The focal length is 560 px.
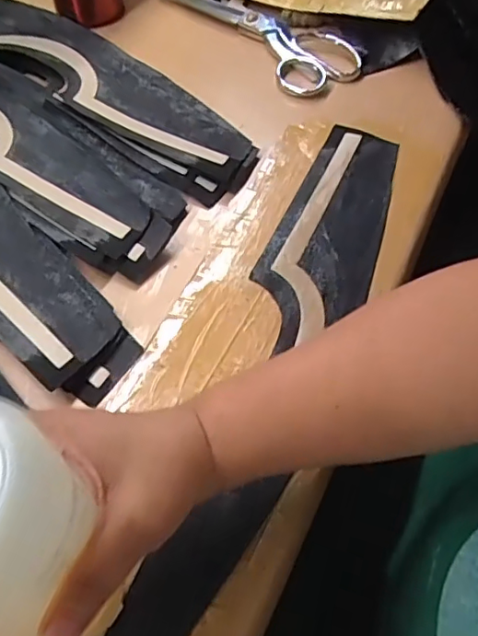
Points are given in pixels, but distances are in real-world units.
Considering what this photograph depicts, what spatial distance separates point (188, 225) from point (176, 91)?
0.474 feet

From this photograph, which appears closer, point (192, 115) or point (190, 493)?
point (190, 493)

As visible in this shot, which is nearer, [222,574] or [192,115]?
[222,574]

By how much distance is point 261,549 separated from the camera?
0.314 metres

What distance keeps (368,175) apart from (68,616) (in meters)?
0.369

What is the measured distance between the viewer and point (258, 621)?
0.978 feet

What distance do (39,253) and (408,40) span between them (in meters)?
0.367

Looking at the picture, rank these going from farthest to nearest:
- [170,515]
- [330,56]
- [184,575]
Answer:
[330,56] → [184,575] → [170,515]

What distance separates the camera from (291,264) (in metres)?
0.407

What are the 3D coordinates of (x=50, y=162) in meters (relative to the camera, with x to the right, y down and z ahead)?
(-0.157, -0.129, 0.452)

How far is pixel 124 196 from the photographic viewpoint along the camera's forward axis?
0.428 meters

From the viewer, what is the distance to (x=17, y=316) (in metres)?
0.377

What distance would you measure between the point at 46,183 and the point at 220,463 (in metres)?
0.296

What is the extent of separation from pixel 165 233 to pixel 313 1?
29.7 cm

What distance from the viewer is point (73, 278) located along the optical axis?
39.6cm

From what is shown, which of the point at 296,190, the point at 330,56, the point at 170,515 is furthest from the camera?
the point at 330,56

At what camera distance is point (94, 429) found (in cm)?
22.4

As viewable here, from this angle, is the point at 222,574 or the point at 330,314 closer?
the point at 222,574

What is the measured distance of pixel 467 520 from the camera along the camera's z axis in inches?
12.55

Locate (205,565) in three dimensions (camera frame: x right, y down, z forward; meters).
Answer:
(-0.019, 0.133, 0.307)

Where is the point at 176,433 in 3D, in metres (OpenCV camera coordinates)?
(-0.027, 0.049, 0.238)

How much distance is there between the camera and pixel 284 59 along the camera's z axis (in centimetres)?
52.1

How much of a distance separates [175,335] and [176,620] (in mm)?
169
